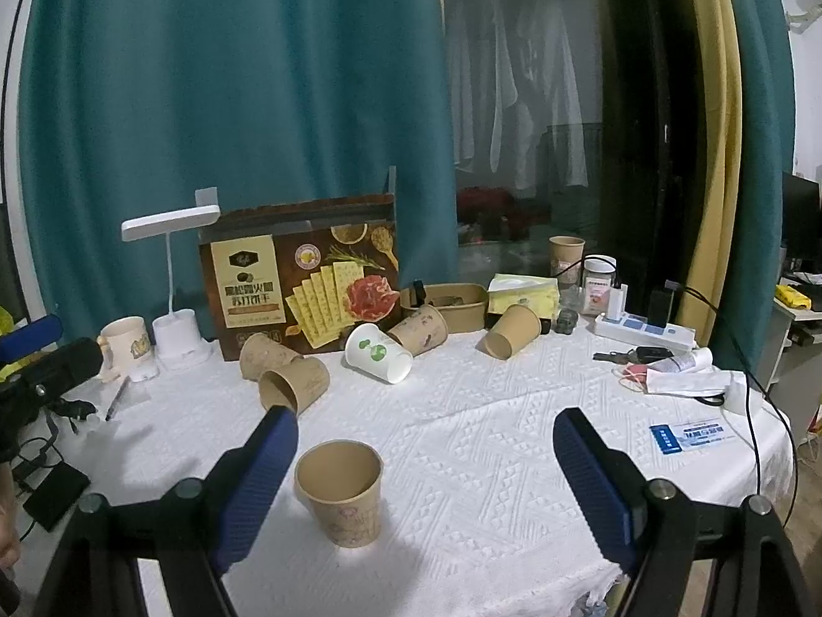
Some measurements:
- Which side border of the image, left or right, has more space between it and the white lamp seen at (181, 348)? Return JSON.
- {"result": "right"}
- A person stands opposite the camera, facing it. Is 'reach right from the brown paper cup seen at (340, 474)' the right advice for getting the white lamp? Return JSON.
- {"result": "yes"}
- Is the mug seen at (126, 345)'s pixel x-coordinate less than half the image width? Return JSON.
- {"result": "yes"}
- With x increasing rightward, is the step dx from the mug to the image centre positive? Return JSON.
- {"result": "yes"}
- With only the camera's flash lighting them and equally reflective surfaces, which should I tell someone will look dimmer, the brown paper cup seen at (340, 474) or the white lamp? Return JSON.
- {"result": "the white lamp"}
